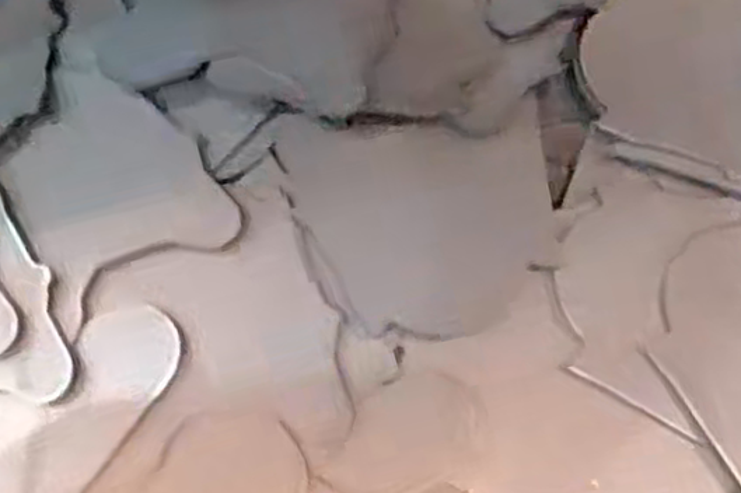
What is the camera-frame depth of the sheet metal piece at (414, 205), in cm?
44.2
